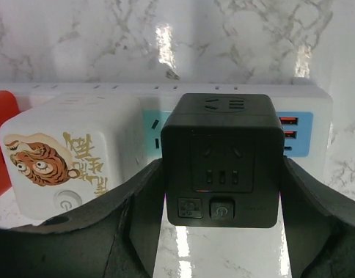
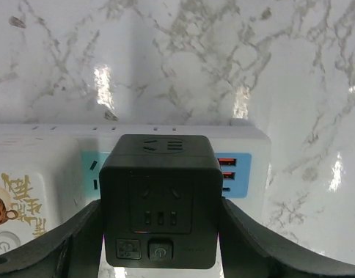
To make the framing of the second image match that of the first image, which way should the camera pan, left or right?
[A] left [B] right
[A]
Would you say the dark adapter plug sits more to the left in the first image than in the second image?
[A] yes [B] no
[B]
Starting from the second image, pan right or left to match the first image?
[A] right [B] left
[B]
